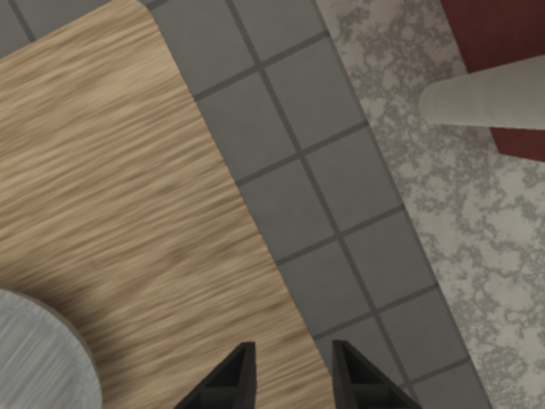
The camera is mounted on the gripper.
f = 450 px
Operator: From the camera, how far is the bowl near <8, 353>? Answer in inches. Leave out the unit.
Robot: 7.4
Operator: From the camera, how far is point <495, 40>? Answer in inches. Leave out the unit.
Robot: 30.6
Operator: From the camera, how far is point <34, 211>? Answer in inches. Leave out the unit.
Robot: 7.0
